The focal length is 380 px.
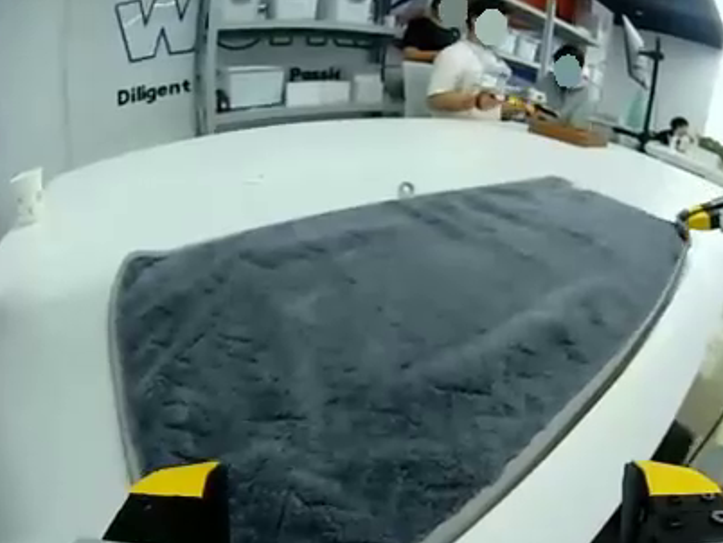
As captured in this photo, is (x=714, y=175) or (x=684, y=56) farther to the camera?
(x=684, y=56)

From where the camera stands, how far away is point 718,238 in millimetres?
486

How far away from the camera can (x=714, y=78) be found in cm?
308.6

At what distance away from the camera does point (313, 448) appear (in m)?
0.164

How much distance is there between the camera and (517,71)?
3048 millimetres

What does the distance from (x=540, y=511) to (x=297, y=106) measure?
252.7 cm

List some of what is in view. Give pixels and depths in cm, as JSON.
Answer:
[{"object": "white bench", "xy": [274, 159], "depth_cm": 68.9}]

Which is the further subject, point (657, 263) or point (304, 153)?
point (304, 153)

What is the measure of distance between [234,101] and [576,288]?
238.8cm

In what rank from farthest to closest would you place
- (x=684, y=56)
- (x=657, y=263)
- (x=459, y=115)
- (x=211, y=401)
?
(x=684, y=56)
(x=459, y=115)
(x=657, y=263)
(x=211, y=401)

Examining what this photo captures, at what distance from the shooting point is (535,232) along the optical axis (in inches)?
15.62

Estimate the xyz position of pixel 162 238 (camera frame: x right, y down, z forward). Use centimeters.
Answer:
(-22.3, -4.0, 38.4)

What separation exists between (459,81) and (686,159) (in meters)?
2.108

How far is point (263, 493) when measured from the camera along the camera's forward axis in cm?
14.1

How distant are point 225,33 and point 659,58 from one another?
2.745 metres

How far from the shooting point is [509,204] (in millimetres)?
483

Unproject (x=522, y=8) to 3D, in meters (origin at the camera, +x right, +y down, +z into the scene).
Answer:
(1.278, -2.369, 2.553)

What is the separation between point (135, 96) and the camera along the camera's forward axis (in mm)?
2062
